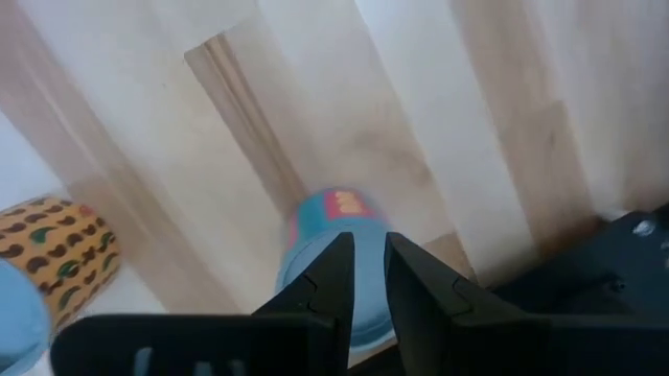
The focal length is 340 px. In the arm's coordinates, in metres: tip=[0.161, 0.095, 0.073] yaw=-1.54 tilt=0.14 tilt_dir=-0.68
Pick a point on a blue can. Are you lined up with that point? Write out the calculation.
Blue can: at (338, 210)
Spot straight below the gripper: (353, 205)
Gap right in the image ~ -0.006 m
Gap up in the image ~ -0.003 m
Image right, in the arm's axes = (cos(yaw), sin(yaw)) = (cos(-1.54), sin(-1.54)) = (0.031, -1.000)
Image up, in the arm's axes = (-sin(yaw), cos(yaw)) = (1.000, 0.031)
Move = gap right * image right + gap up * image up = -0.006 * (0.031, -1.000) + (-0.003) * (1.000, 0.031) = (-0.003, 0.006) m
Target = tip + move = (0.161, 0.095) + (-0.003, 0.006) = (0.158, 0.101) m
Length of the move = sqrt((-0.003)**2 + 0.006**2) = 0.007 m
Lined up (within 0.02 m)? 0.007 < 0.02, so yes
